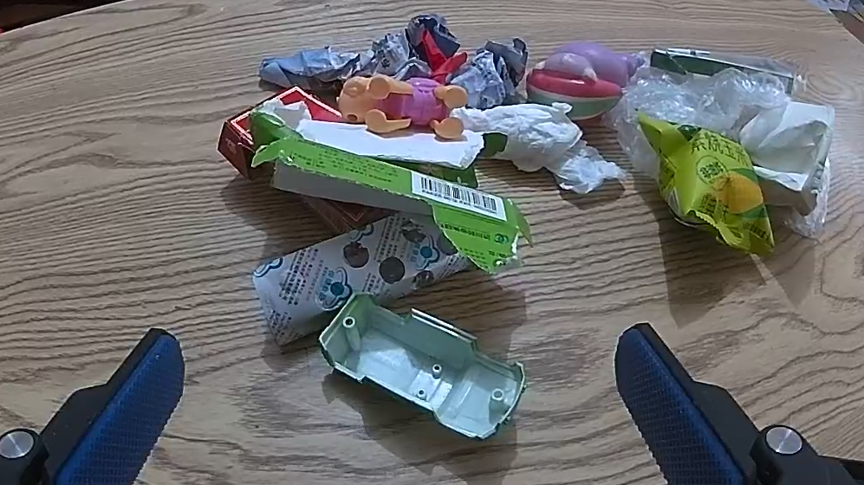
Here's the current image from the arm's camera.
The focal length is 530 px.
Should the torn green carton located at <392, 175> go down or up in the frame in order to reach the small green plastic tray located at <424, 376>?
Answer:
Down.
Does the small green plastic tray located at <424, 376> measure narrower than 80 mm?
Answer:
Yes.
